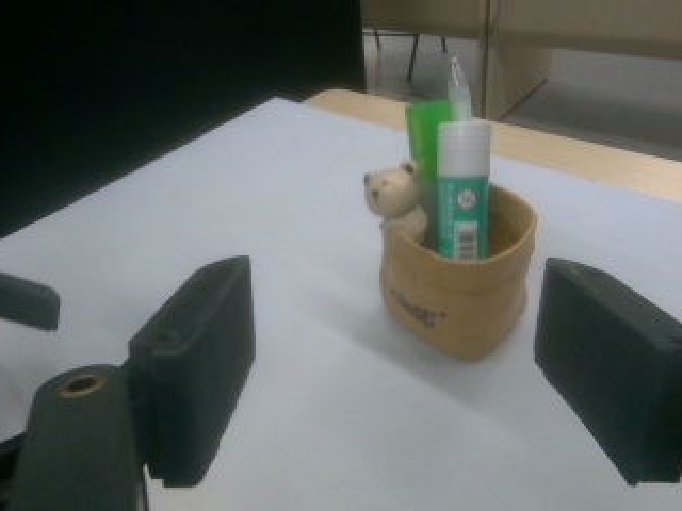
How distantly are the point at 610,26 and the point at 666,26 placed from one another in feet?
0.485

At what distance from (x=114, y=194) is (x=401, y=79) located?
6.746ft

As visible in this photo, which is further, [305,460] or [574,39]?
[574,39]

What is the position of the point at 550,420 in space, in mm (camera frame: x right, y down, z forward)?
(105, 83, 228)

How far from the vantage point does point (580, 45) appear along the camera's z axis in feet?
4.891

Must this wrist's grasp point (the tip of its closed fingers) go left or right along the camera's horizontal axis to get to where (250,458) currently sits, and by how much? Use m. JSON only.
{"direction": "left", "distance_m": 0.058}

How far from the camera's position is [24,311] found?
24.2 centimetres

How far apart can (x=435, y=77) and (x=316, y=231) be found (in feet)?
6.894

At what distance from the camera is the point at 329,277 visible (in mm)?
331

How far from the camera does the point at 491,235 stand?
0.262m

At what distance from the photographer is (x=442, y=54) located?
8.075 feet

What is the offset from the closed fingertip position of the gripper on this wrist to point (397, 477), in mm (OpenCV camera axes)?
(15, 99, 107)

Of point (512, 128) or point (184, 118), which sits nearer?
point (512, 128)

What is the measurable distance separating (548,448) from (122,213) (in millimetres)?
394

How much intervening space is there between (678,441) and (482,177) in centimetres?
16.8

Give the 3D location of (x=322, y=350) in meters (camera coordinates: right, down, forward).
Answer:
(-0.011, 0.058, 0.283)

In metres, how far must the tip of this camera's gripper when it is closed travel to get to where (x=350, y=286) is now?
0.209

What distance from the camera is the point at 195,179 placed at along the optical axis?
46.4 centimetres

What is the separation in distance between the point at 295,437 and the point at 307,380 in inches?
1.39

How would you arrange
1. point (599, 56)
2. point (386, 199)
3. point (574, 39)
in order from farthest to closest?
point (599, 56) → point (574, 39) → point (386, 199)

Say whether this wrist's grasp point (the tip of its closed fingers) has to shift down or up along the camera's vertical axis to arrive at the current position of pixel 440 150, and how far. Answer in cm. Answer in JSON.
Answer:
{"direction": "up", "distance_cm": 5.9}

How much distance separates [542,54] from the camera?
1.964 metres

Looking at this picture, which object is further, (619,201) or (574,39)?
(574,39)

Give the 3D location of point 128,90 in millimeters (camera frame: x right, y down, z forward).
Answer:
(-398, -311, 878)

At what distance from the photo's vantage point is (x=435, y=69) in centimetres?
232.7

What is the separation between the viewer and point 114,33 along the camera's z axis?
0.827 metres

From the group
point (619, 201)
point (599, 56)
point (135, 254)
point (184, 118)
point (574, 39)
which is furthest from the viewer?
point (599, 56)
